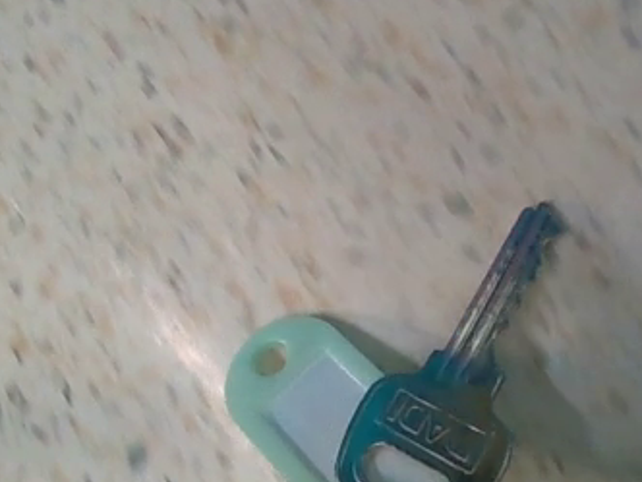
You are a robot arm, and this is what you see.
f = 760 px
Operator: How much greater is the camera distance to the spot at (93, 95) than to the teal tag at (291, 403) in millimeters? Leave out the unit.
Robot: 22
Operator: Quick one: depth of the silver key at (455, 393) in millimeters? Leave out the unit.
Robot: 113
Operator: I need to know which of the spot at (240, 64) and the spot at (633, 331) is farther from the camera.
Robot: spot at (240, 64)
Operator: Determine the distance from the teal tag at (291, 403) to the silver key at (455, 393). [millimeters] Leave out the unit.
Robot: 30
Operator: At what distance from the camera does the spot at (488, 306) appear in millimeters? Leave out the unit.
Robot: 118
Operator: What depth would a depth sensor at the camera report for the spot at (534, 227) in millimeters? Leave out the unit.
Robot: 116
